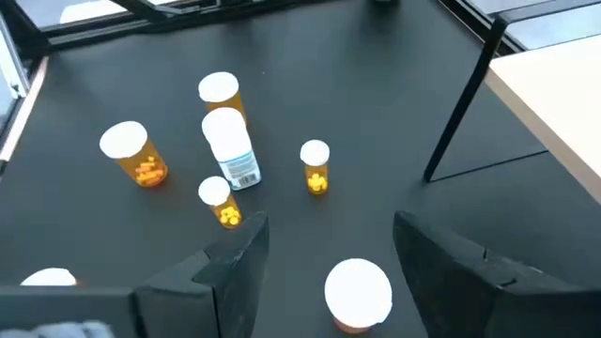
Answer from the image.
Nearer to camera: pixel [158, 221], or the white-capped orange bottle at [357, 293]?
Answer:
white-capped orange bottle at [357, 293]
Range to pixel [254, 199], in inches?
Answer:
13.1
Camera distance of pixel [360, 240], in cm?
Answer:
29.7
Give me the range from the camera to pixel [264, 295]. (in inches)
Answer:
10.8
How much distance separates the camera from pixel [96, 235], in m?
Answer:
0.323
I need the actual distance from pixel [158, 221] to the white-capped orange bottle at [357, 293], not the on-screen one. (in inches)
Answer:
9.1
